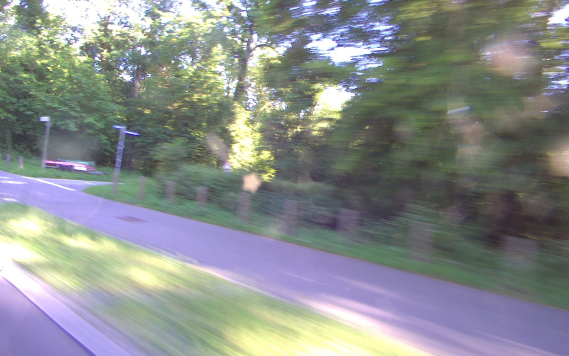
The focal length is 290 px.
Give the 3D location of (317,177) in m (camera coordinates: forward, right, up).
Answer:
(26.30, 2.89, 0.77)

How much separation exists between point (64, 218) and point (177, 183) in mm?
4132

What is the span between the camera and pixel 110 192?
12.1 meters

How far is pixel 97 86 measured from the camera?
22.8 metres

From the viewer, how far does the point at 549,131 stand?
22.4 feet

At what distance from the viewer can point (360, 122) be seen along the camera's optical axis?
6.97 m

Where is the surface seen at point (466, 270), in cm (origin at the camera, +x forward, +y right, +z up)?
(598, 369, -166)

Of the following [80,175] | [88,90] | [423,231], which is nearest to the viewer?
[423,231]

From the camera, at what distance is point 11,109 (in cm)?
2289

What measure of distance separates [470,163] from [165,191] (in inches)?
404

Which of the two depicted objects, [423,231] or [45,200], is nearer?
[423,231]

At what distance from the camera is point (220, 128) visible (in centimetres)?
2600

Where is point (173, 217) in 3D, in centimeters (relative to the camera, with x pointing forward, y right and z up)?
(901, -346, -93)

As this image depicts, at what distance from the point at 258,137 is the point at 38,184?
423 inches

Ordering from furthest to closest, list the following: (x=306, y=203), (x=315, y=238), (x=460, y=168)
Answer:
(x=306, y=203) > (x=315, y=238) > (x=460, y=168)

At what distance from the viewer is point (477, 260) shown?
20.4 feet

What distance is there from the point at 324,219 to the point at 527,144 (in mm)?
4972

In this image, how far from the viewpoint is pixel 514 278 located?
16.8 feet

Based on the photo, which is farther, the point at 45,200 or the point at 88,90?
the point at 88,90

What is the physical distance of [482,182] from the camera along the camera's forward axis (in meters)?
6.32

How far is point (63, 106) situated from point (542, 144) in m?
27.0

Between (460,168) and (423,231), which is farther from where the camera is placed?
(423,231)

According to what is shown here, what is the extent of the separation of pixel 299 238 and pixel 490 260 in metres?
4.34
